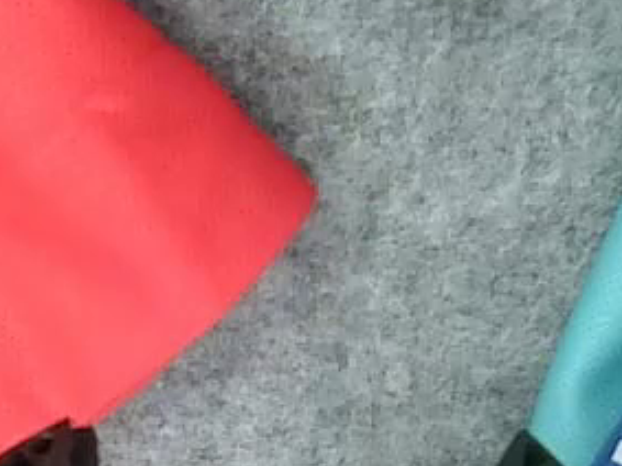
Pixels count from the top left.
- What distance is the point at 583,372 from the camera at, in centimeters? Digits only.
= 19.6
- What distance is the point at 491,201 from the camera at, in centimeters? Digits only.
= 19.2
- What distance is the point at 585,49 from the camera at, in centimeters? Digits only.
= 18.4
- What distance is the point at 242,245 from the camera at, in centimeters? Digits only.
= 16.9
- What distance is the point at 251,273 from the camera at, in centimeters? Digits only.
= 17.1
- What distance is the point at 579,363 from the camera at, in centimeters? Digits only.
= 19.6
